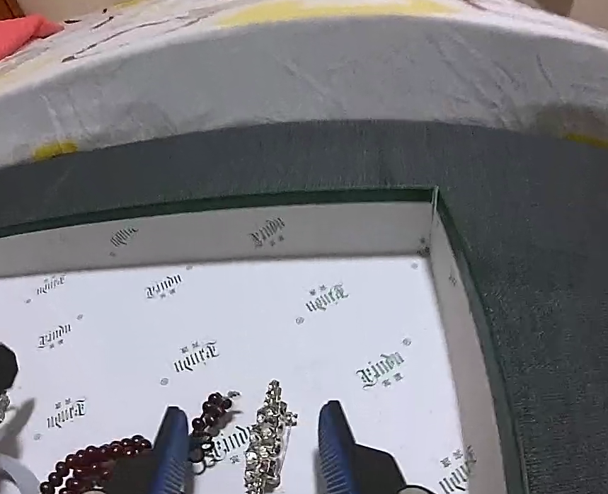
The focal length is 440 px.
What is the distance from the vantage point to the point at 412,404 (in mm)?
140

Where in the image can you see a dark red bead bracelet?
(100, 465)

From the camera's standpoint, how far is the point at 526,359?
0.152 metres

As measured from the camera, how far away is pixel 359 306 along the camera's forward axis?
177 mm

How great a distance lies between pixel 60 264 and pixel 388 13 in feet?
1.123

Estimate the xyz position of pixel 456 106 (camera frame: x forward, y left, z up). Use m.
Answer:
(0.368, -0.141, 0.131)

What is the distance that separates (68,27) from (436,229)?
68.65 inches

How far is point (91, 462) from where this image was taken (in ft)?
0.390

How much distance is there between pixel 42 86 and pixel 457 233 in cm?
49.0

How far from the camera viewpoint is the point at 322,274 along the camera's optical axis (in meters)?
0.194

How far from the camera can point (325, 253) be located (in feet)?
0.661

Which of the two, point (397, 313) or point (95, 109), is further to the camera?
point (95, 109)

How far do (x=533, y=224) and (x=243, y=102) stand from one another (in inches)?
11.13

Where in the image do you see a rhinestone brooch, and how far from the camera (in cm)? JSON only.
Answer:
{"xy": [268, 444], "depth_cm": 13.0}

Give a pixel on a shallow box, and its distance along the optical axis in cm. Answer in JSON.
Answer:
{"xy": [452, 289], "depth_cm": 15.8}

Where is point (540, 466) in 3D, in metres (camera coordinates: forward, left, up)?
(0.117, -0.083, -0.069)

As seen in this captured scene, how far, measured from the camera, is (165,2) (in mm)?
1041

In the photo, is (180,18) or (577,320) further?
(180,18)

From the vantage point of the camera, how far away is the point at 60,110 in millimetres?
429
